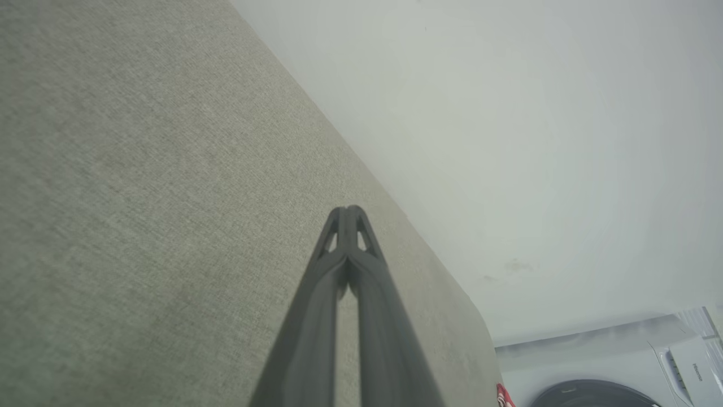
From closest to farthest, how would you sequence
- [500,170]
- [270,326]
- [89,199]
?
1. [89,199]
2. [270,326]
3. [500,170]

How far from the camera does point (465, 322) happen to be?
0.485 metres

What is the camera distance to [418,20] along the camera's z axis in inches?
18.41

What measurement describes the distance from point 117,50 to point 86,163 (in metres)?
0.086

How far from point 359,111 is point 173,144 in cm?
44.3

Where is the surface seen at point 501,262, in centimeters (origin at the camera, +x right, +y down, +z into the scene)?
(42.5, 20.5, 82.1)

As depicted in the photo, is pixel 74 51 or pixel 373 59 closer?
pixel 74 51

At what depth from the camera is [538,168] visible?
623 millimetres

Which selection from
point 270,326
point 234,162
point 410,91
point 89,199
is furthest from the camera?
point 410,91

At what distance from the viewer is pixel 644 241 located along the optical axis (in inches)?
28.80

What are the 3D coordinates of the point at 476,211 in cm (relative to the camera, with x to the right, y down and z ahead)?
(30.1, 4.7, 71.3)

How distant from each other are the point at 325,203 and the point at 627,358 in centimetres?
117.9

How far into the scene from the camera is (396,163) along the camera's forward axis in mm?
643

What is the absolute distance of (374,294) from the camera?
0.225 ft

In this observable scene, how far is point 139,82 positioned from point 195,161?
59 millimetres

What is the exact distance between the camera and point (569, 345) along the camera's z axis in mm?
976

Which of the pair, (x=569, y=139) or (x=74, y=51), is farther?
(x=569, y=139)

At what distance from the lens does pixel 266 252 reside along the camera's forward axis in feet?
0.634

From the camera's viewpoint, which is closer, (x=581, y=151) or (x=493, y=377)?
(x=493, y=377)

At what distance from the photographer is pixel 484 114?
55.8 centimetres

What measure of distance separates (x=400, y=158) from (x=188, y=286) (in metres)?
0.540

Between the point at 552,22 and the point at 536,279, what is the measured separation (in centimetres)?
72.9

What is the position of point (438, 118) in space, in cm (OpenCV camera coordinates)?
(16.3, -15.4, 57.0)
